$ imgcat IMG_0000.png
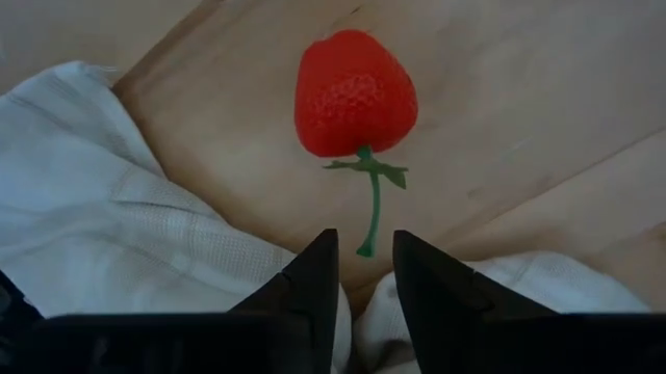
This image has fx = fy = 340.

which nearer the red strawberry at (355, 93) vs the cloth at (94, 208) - the red strawberry
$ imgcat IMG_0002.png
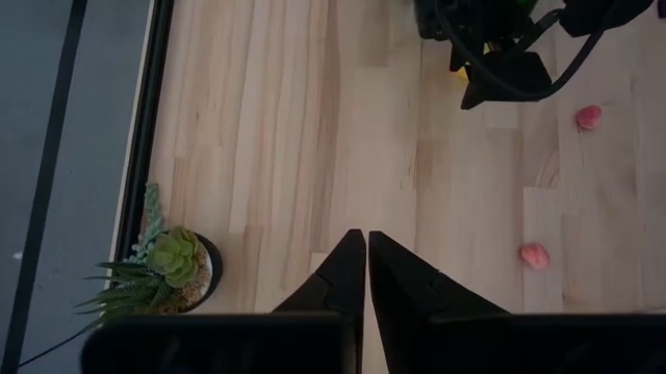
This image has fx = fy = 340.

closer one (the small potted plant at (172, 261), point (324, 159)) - the small potted plant at (172, 261)
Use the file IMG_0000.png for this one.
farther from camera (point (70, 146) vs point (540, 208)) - point (540, 208)
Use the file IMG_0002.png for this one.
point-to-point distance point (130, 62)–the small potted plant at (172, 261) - 58.4 inches
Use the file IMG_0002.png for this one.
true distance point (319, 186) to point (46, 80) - 68.9 inches
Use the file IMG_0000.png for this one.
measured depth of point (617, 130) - 5.3 inches
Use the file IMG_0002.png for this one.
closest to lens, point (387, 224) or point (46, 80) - point (387, 224)
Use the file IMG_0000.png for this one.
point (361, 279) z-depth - 6.5 inches
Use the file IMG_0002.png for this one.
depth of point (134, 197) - 18.7 inches
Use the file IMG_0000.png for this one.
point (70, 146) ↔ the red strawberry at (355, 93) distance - 4.1 inches
